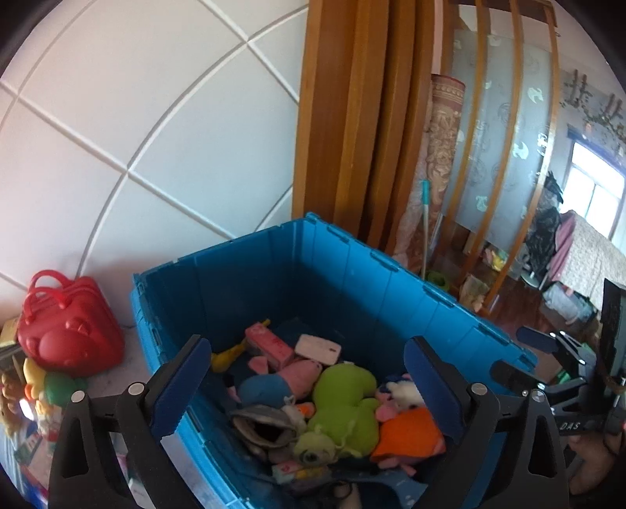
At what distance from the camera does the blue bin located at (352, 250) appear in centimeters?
48.5 centimetres.
